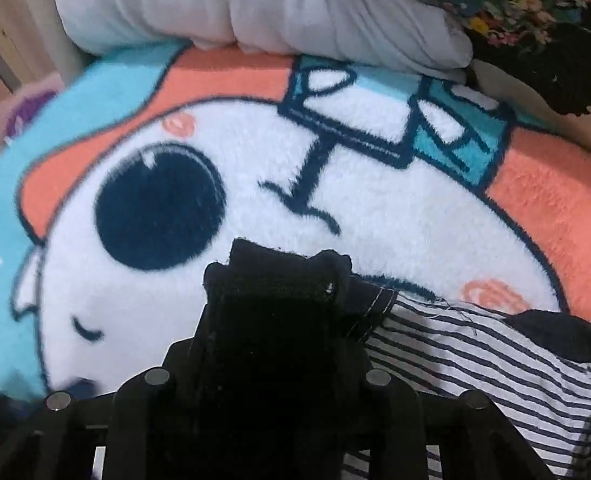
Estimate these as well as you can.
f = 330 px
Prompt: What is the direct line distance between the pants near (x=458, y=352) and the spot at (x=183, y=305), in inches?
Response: 5.3 inches.

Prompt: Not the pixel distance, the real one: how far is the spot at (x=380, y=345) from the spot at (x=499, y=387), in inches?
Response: 2.4 inches.

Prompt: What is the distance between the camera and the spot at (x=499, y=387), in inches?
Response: 4.5 inches.

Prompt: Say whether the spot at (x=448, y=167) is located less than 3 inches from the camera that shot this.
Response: No.

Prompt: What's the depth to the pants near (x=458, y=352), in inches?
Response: 5.0 inches.

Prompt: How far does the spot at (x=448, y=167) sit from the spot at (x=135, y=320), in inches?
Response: 7.8 inches.

